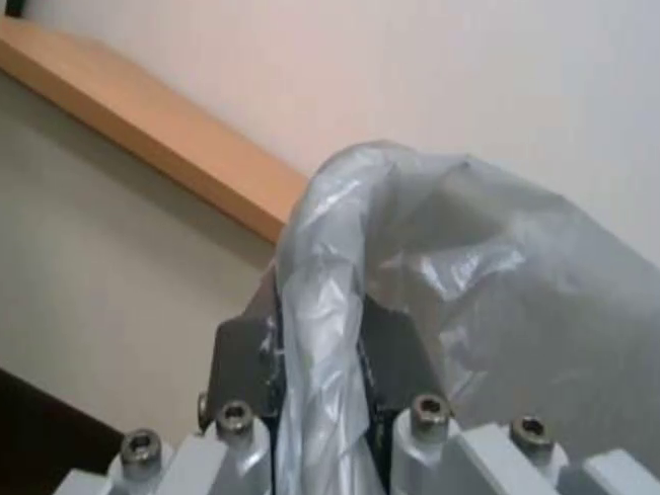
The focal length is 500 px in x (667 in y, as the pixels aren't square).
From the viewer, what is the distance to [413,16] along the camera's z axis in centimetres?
60.6

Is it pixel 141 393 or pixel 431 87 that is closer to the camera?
pixel 141 393

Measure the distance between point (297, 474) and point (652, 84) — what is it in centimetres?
69.3

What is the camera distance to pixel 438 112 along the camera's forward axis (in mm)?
640

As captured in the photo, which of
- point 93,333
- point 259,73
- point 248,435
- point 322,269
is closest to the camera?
point 248,435

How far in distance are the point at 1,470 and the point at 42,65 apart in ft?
1.430

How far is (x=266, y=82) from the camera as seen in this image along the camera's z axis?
61.6cm

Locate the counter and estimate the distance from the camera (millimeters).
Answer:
(76,254), 325 millimeters

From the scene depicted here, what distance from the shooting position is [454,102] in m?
0.637

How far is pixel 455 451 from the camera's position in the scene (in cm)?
8.9

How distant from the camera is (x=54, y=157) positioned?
1.011 ft

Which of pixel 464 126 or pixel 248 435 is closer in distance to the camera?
pixel 248 435

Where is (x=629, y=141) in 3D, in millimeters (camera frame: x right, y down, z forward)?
(367, -98, 663)

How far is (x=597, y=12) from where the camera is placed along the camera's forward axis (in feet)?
2.028

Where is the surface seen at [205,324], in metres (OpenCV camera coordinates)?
(-0.091, 0.042, 0.351)

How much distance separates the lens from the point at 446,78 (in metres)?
0.629

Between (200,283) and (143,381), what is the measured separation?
2.88 inches

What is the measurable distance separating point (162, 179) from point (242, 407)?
0.817 feet
